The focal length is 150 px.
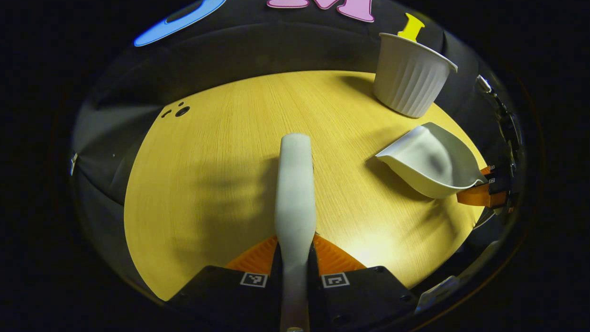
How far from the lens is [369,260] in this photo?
14.9cm

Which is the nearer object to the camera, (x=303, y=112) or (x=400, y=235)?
(x=400, y=235)

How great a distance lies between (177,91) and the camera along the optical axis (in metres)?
0.340

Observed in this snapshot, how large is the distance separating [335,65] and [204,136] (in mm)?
501

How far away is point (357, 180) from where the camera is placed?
217 mm

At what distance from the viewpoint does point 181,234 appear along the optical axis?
16.4 cm

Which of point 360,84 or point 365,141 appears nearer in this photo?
point 365,141

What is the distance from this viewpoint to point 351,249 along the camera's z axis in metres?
0.161

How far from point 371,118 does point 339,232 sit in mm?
281

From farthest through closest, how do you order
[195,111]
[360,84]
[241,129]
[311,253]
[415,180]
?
[360,84] → [195,111] → [241,129] → [415,180] → [311,253]

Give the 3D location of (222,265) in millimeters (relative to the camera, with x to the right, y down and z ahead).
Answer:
(-98, 151, 145)

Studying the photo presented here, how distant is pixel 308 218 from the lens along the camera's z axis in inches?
4.49

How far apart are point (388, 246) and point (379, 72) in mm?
452

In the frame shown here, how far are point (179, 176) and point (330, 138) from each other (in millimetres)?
291

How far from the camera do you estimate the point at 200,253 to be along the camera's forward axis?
0.498ft

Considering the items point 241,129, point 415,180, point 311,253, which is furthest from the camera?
point 241,129

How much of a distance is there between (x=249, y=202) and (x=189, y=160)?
0.161 meters

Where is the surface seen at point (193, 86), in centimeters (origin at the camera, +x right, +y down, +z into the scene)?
(-33.6, -30.3, 35.1)

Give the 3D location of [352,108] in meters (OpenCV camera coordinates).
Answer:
(0.137, -0.154, 0.318)

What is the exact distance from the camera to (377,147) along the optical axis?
254mm

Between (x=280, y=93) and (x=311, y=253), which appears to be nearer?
(x=311, y=253)

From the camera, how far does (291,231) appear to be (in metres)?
0.109

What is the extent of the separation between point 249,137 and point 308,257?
238 mm
